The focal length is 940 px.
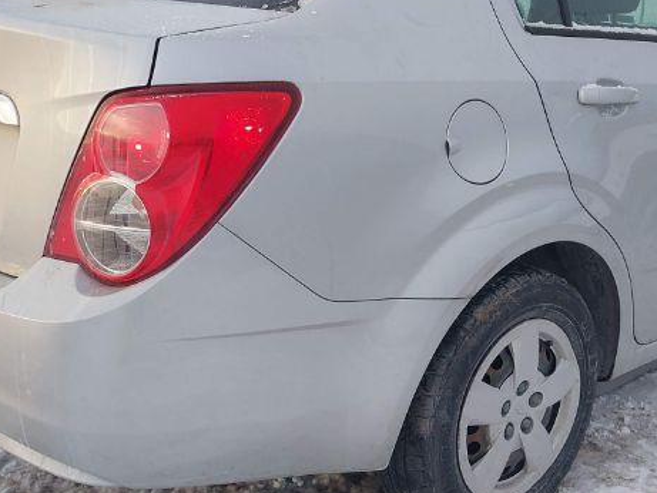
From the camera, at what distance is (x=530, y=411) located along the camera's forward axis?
2332 mm

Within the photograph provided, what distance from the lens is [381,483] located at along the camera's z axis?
2.24 m

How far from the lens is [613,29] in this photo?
2.46 metres

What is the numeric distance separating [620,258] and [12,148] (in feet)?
4.97

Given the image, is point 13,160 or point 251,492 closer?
point 13,160

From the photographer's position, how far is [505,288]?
2178mm

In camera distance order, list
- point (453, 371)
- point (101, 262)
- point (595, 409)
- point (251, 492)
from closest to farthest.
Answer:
point (101, 262) < point (453, 371) < point (251, 492) < point (595, 409)

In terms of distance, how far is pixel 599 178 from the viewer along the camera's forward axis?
2.33 metres

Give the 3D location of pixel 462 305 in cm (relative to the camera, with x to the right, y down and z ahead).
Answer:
(29, 13, 205)

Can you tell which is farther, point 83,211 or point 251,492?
point 251,492

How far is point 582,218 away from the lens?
7.55 ft

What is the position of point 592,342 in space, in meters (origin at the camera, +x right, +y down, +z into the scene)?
(0.70, 0.25, 2.44)

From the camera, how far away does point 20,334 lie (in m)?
1.79

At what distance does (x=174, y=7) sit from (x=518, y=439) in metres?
1.30

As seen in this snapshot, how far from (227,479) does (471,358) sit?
1.97 feet

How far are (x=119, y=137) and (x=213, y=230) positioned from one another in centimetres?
24

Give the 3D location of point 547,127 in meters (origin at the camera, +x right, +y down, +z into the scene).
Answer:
(0.52, -0.28, 2.19)

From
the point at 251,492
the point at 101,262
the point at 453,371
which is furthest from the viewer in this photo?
the point at 251,492

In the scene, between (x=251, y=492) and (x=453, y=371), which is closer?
(x=453, y=371)

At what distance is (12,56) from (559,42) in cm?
125

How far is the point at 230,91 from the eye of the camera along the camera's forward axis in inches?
68.6

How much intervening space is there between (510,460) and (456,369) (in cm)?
42

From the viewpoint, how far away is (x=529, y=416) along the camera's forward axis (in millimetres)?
2332
